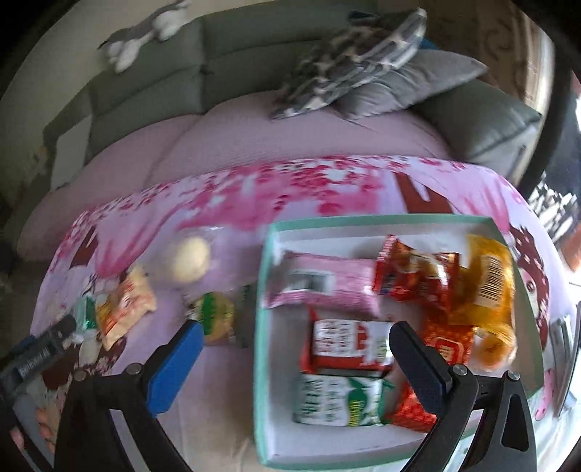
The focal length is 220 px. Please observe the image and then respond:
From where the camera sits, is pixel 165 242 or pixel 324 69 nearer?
pixel 165 242

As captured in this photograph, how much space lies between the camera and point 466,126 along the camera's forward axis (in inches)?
12.27

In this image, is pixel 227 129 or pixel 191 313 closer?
pixel 191 313

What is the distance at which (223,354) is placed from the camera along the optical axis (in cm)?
19.0

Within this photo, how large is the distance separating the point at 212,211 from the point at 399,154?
13.29 inches

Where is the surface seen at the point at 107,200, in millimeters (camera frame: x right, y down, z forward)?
(-503, -148, 431)

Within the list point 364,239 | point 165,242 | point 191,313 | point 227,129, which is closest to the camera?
point 191,313

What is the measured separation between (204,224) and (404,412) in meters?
0.313

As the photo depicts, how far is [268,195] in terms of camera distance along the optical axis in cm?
30.1

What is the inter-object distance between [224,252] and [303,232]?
0.314 ft

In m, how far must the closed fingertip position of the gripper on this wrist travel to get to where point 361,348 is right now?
0.066

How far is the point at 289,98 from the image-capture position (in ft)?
1.335

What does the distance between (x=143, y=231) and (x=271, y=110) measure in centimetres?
40.4

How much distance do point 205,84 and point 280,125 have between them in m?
0.598

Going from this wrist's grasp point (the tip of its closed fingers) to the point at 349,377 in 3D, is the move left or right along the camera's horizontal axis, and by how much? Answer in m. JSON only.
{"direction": "right", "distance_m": 0.039}

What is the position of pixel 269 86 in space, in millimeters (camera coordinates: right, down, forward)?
(-94, -644, 665)

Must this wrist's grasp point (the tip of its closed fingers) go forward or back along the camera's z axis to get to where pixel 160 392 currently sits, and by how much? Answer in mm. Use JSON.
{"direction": "back", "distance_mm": 69}

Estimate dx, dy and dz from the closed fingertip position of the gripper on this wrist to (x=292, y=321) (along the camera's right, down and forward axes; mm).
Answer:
(-3, 24, 70)

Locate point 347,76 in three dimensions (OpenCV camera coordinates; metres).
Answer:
(0.105, -0.359, 0.329)

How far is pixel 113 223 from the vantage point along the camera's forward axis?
325mm

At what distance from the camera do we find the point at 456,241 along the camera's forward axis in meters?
0.225

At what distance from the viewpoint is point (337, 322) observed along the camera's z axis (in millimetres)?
171

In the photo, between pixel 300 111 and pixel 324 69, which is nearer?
pixel 324 69

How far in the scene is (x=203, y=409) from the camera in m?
0.160

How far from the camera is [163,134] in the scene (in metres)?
0.613

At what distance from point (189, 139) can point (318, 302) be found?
53.9cm

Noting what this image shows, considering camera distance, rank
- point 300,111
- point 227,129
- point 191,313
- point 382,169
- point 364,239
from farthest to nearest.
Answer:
point 227,129 > point 300,111 > point 382,169 > point 364,239 > point 191,313
